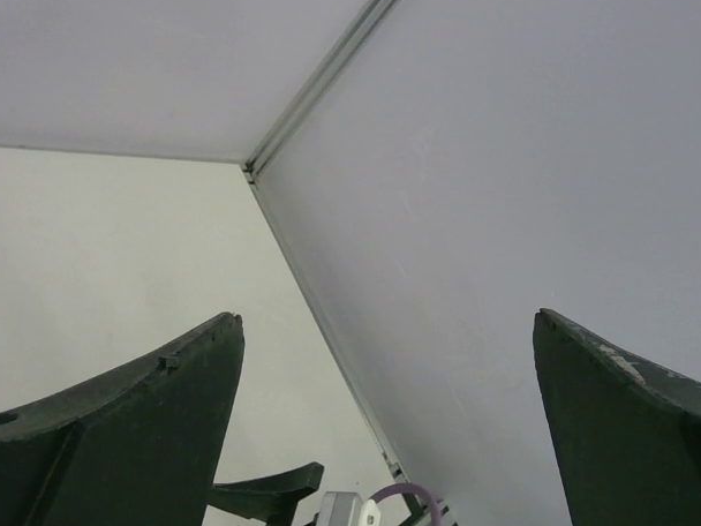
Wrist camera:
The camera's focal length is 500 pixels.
The spot at pixel <321, 283> has a depth from the camera of 37.7 inches.
The distance from the camera to the spot at pixel <304, 134> comes out to 37.5 inches.
Of the spot at pixel <89, 490> and the spot at pixel <118, 246>, the one in front from the camera's view is the spot at pixel <89, 490>.
Between the spot at pixel <562, 196> and the spot at pixel <38, 410>, the greater distance from the camera belongs to the spot at pixel <562, 196>.
The distance from the camera to the spot at pixel <254, 223> comes out to 36.7 inches.
The real-world distance between the spot at pixel <118, 246> and the spot at pixel <562, 196> is approximately 24.6 inches.
